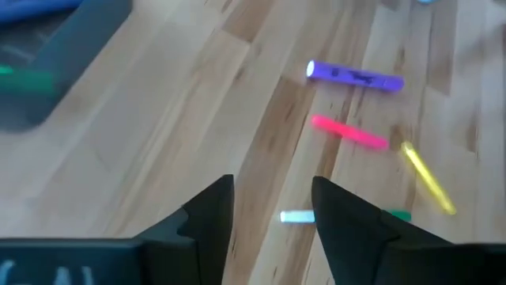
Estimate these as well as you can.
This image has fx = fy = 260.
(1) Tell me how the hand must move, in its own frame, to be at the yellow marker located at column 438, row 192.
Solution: right 7.4 inches, down 3.4 inches and forward 5.7 inches
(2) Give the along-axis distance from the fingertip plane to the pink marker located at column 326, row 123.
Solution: around 6.6 inches
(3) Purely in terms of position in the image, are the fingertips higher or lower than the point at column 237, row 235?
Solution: higher
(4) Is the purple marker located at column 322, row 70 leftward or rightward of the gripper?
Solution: right
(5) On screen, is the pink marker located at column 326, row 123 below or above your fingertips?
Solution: above
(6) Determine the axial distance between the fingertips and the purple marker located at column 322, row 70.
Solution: around 8.0 inches
